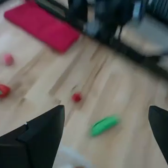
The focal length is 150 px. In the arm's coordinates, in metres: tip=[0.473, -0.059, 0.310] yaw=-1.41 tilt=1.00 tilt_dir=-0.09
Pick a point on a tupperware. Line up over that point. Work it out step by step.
Tupperware: pixel (68, 158)
Spot straight below the gripper: (50, 166)
Gap right in the image ≈ 0.034 m
Gap up in the image ≈ 0.012 m
Image right, in the arm's axes = (cos(yaw), sin(yaw)) = (cos(-1.41), sin(-1.41)) = (0.160, -0.987)
Image up, in the arm's axes = (-sin(yaw), cos(yaw)) = (0.987, 0.160)
Move = gap right × image right + gap up × image up = 0.034 × (0.160, -0.987) + 0.012 × (0.987, 0.160) = (0.017, -0.032) m
New position = tip + move = (0.473, -0.059) + (0.017, -0.032) = (0.490, -0.091) m
Distance to move = √(0.017² + (-0.032)²) = 0.036 m
Lined up before moving (within 0.02 m)? 0.036 ≥ 0.02, so no
